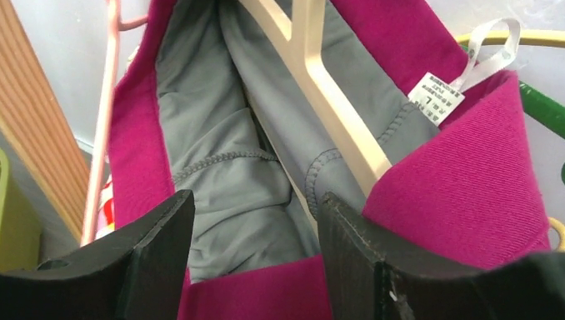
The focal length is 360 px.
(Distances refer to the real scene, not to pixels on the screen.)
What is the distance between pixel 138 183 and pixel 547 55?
0.949ft

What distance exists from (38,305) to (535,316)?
6.0 centimetres

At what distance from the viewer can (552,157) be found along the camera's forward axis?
30.9cm

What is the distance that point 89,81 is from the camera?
1.723 ft

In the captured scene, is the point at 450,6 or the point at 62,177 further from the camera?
the point at 62,177

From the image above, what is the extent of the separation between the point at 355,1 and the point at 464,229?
0.149 m

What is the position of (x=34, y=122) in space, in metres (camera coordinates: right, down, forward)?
(-0.206, -0.031, 0.284)

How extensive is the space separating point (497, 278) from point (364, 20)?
7.39 inches

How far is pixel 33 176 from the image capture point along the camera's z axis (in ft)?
1.047

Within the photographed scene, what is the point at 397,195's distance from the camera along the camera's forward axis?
0.109 meters

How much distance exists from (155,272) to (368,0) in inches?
7.08

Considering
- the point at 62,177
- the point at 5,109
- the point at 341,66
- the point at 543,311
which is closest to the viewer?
the point at 543,311

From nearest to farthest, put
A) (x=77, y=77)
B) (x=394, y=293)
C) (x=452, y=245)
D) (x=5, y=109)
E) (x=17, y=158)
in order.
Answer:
(x=394, y=293), (x=452, y=245), (x=5, y=109), (x=77, y=77), (x=17, y=158)

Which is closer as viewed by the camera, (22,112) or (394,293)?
(394,293)

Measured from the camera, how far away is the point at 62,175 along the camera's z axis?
33.8 centimetres

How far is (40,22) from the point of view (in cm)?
47.6

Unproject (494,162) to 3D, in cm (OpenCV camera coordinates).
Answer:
(6.1, 0.1, 10.7)

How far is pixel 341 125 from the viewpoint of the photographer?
0.134 metres

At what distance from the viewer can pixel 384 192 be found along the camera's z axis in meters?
0.111

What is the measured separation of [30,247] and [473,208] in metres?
0.577

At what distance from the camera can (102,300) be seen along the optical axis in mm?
63

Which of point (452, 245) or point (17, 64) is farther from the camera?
point (17, 64)

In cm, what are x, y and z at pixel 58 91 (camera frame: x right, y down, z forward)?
(-38.0, -11.7, 58.5)
